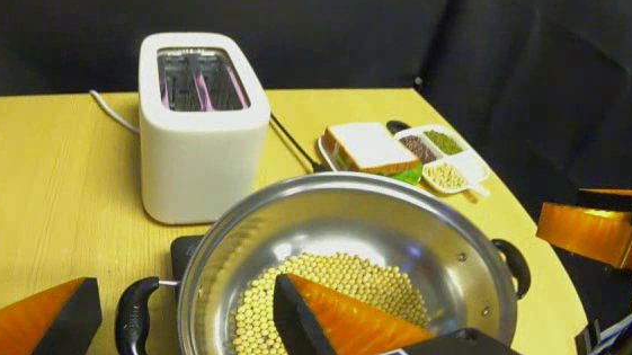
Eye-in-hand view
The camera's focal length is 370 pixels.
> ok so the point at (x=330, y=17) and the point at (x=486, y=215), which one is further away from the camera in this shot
the point at (x=330, y=17)
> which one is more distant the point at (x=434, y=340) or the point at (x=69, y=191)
the point at (x=69, y=191)
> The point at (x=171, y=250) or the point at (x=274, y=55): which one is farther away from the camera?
the point at (x=274, y=55)
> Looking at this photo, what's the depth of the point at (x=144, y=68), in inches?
13.4 inches
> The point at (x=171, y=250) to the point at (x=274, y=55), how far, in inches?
23.1 inches
